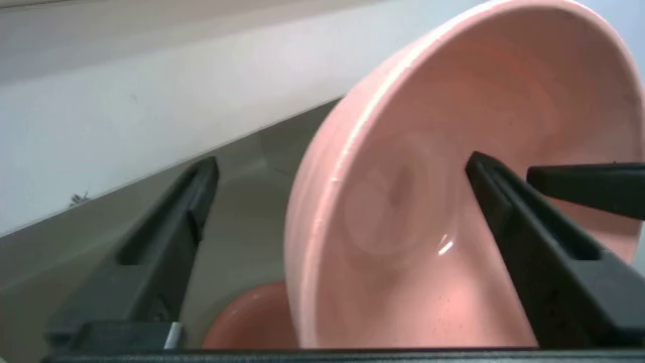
How far from the camera would you say the bowl seen at 423,202 is, in inches?
Approx. 6.5 inches
camera distance: pixel 407,329 less than the pink plate seen at 252,323? Answer yes or no.
Yes
Do you think pixel 122,283 or pixel 16,138 is closer to the camera?
Pixel 122,283
I'd like to know how much farther pixel 410,276 is than pixel 629,91 from where the camera is. (Unit: inches)
Approx. 1.8 inches
Roughly how far is the bowl seen at 423,202 from the pink plate seen at 252,323 in the actual scene, in inches?
Approx. 11.9 inches
camera to pixel 553,53 distance pls
(Unit: inches)
Approx. 4.7 inches
